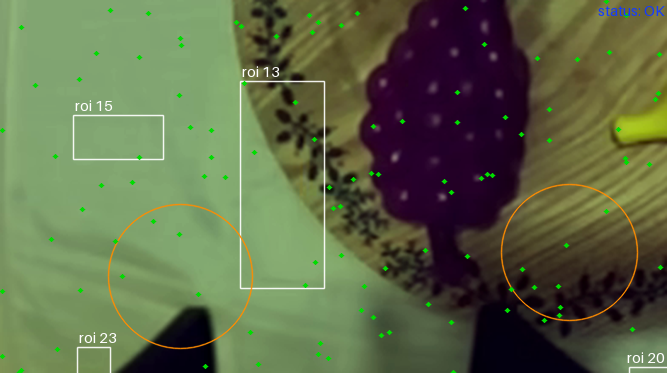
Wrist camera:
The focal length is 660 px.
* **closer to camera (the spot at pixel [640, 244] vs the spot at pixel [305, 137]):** spot at pixel [640, 244]
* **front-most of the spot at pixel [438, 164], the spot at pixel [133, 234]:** spot at pixel [438, 164]
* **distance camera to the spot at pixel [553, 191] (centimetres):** 29
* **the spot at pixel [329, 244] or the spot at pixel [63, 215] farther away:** spot at pixel [63, 215]
